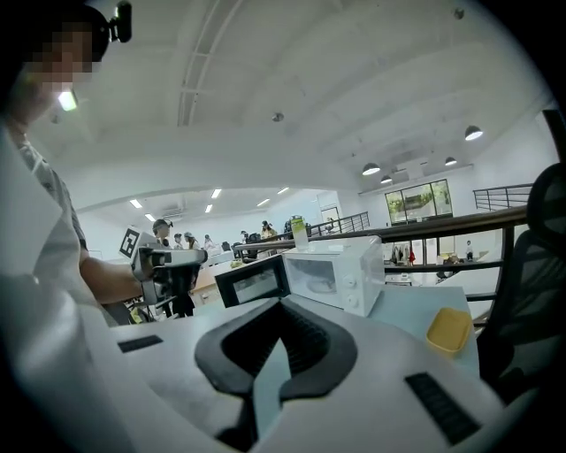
The photo places pixel column 187, row 157 at a depth of 1.90m.
The photo places pixel column 278, row 219 at a depth of 6.55m.
The photo places pixel column 205, row 257 at a depth of 0.24m.
The photo places pixel column 320, row 143 at a depth of 3.71m.
